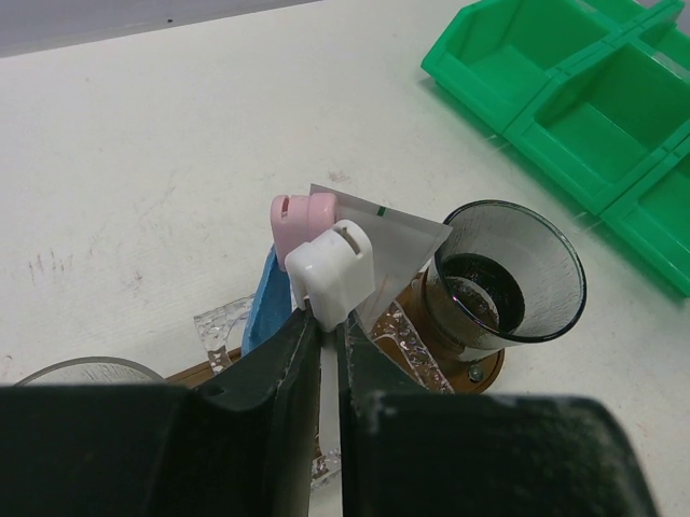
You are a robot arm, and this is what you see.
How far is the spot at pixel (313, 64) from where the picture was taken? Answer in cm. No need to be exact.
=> 47
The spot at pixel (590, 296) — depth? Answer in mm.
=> 382
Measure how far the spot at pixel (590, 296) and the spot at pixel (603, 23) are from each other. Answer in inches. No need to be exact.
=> 12
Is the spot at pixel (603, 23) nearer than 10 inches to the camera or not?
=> No.
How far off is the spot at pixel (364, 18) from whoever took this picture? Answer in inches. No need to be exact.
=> 21
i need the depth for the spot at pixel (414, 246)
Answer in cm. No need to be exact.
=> 15
